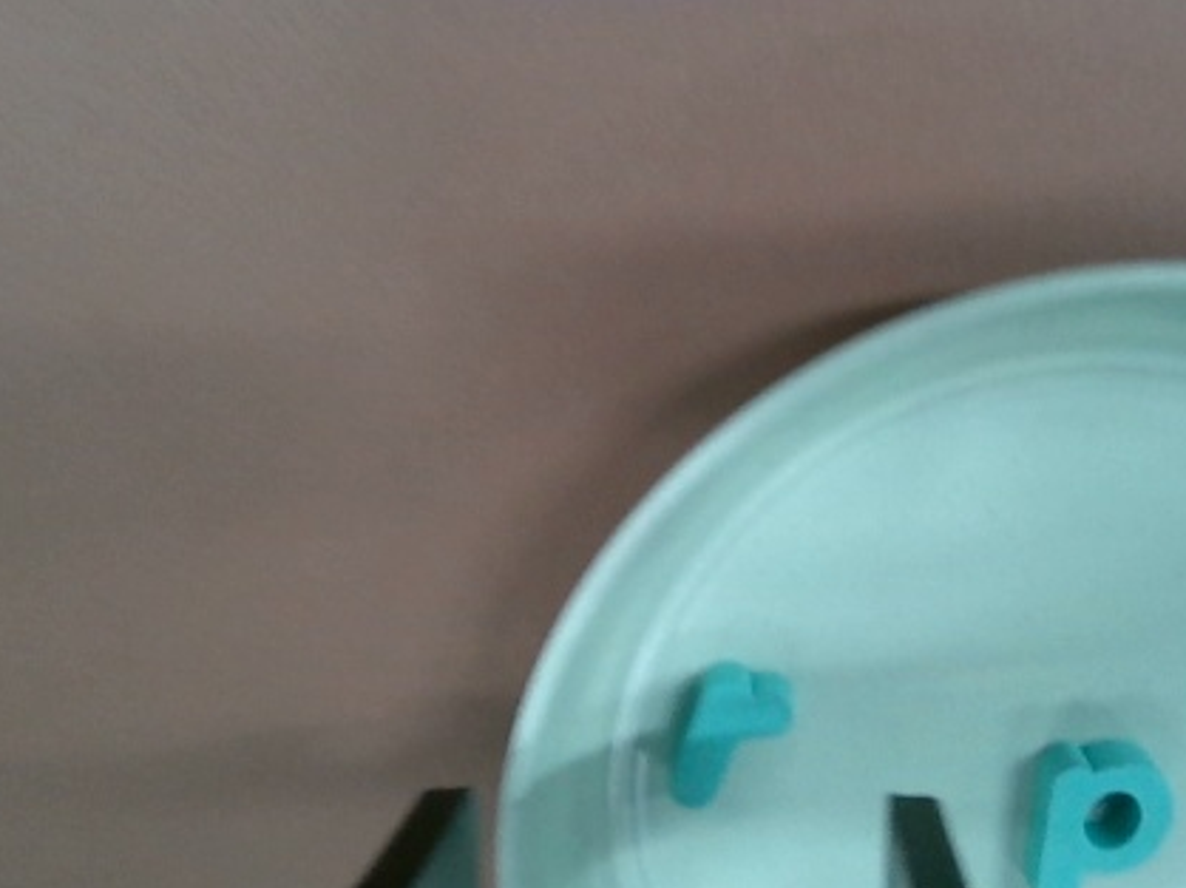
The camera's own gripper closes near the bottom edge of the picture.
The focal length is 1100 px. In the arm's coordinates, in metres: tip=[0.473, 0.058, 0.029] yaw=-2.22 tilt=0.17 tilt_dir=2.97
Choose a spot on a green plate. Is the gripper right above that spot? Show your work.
Green plate: pixel (1178, 509)
Going straight down, the gripper lands at: (682, 759)
Error right in the image ≈ 0.086 m
Error up in the image ≈ 0.040 m
Image right, in the arm's axes = (cos(yaw), sin(yaw)) = (cos(-2.22), sin(-2.22)) = (-0.605, -0.797)
Image up, in the arm's axes = (-sin(yaw), cos(yaw)) = (0.797, -0.605)
Move = error right * image right + error up * image up = 0.086 * (-0.605, -0.797) + 0.040 * (0.797, -0.605) = (-0.020, -0.093) m
New position = tip + move = (0.473, 0.058) + (-0.020, -0.093) = (0.453, -0.035) m
Length of the move = sqrt((-0.020)^2 + (-0.093)^2) = 0.095 m
Lined up (within 0.02 m)? 0.095 >= 0.02, so no
